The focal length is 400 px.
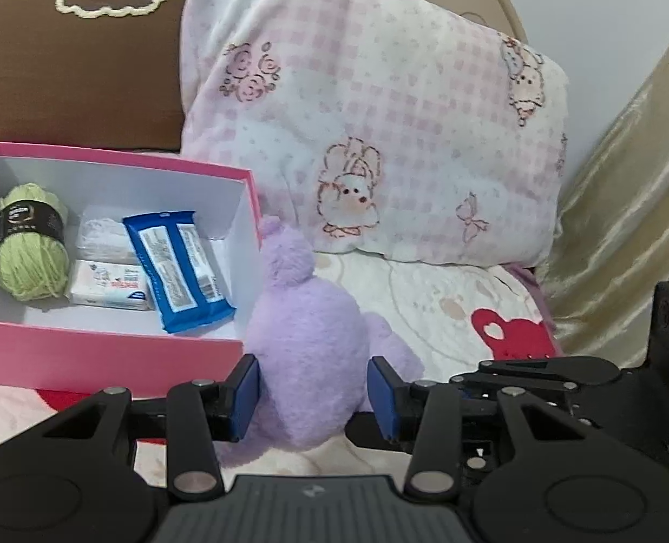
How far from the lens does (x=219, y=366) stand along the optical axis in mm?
297

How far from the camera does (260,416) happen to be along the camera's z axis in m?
0.140

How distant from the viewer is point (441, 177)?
0.555m

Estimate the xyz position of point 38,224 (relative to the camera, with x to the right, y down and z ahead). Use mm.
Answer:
(-268, -44, 295)

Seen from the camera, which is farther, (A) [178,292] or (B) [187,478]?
(A) [178,292]

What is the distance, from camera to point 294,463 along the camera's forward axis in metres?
0.336

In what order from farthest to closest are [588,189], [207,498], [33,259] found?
[588,189], [33,259], [207,498]

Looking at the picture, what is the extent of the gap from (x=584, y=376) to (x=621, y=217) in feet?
2.837

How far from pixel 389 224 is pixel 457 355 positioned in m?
0.202

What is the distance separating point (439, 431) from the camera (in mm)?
78

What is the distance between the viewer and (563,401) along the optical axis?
175 mm

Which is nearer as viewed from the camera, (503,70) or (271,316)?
(271,316)

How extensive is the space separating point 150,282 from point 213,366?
5.04 inches

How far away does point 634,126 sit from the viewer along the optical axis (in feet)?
2.531

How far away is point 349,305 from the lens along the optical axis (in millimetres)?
155

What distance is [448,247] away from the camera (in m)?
0.605

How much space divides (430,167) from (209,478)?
21.22 inches

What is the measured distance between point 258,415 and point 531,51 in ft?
2.260

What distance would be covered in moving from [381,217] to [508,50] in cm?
34.8

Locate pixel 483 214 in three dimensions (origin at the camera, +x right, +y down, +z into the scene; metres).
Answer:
(0.233, -0.088, 0.597)

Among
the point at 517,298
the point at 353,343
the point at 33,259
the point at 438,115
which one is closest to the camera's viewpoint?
the point at 353,343

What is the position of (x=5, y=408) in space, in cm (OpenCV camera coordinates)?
(-27.4, 11.7, 24.1)
